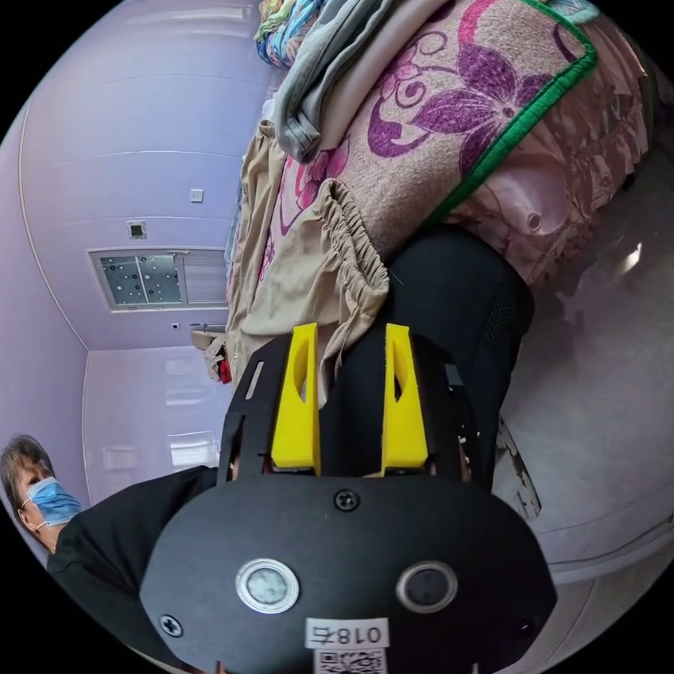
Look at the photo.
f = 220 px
The surface at (157, 390) sits 8 feet from the camera.
The surface at (207, 226) has a depth from the camera of 5 feet.
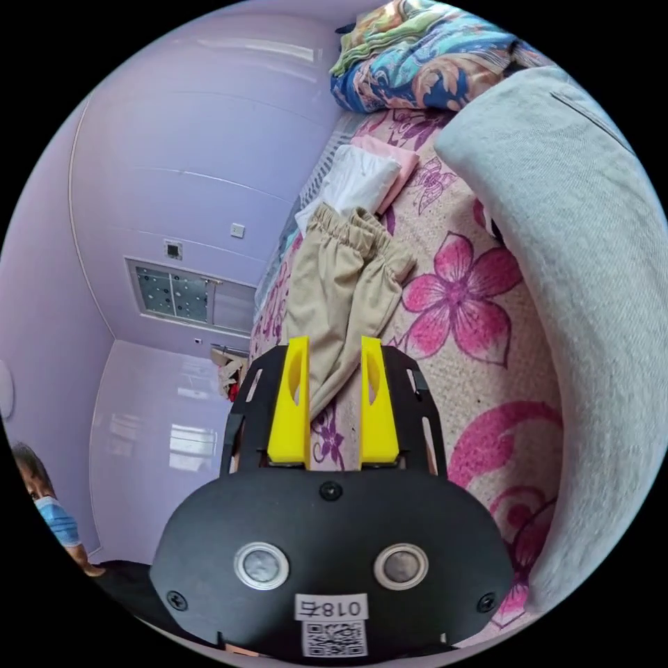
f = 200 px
The surface at (244, 204) sits 4 feet from the camera.
The surface at (216, 294) has a depth from the camera of 6 feet.
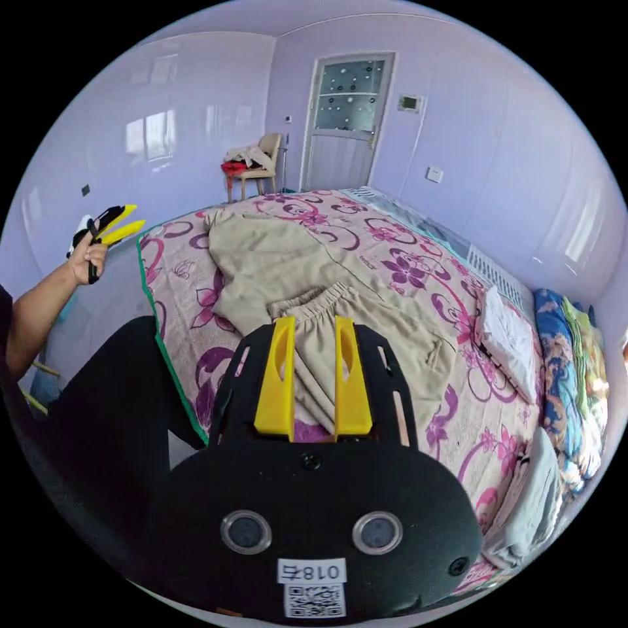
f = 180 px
The surface at (231, 172) sits 5 feet from the camera.
The surface at (386, 208) has a depth from the camera of 3 feet.
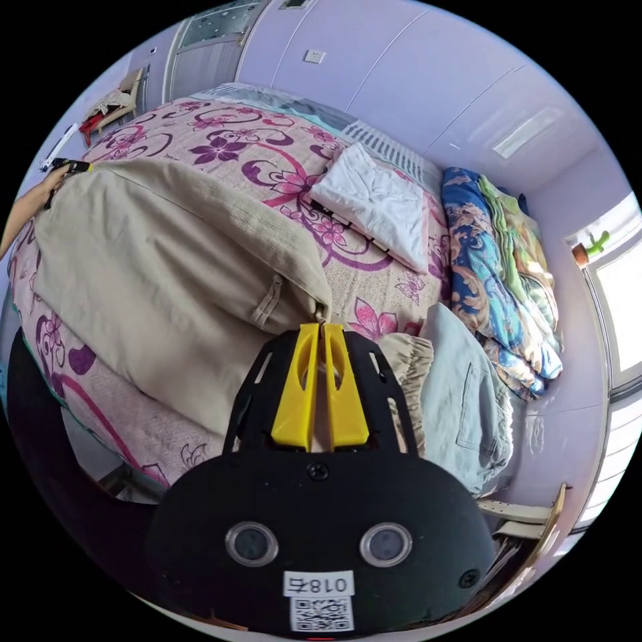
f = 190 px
The surface at (402, 322) sits 1 foot from the camera.
The surface at (374, 283) has a depth from the camera of 1 foot.
